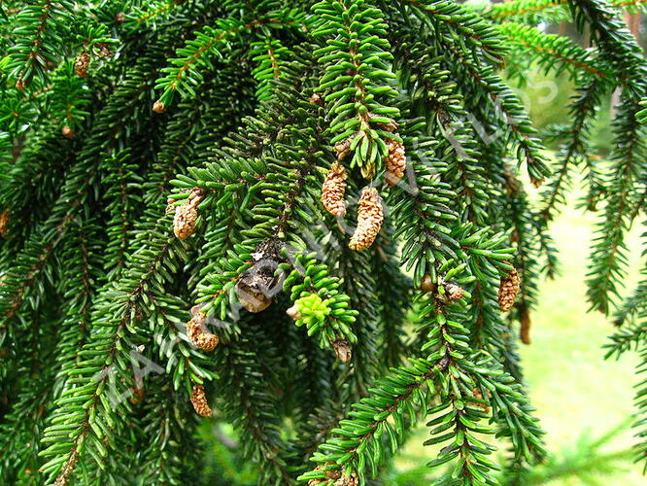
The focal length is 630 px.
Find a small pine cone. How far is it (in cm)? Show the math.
Location: (367, 220)
Endpoints: (360, 251), (374, 188)
Size in pixels = sqrt((374 - 360)^2 + (251 - 188)^2) = 65 px
Physical size: about 2.2 cm
Distance from the camera = focal length * physical size / size in pixels = 630 * 2.2 / 65 = 21.3 cm
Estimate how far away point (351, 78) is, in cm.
21.6
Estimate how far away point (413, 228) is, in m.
0.23
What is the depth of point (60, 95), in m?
0.28
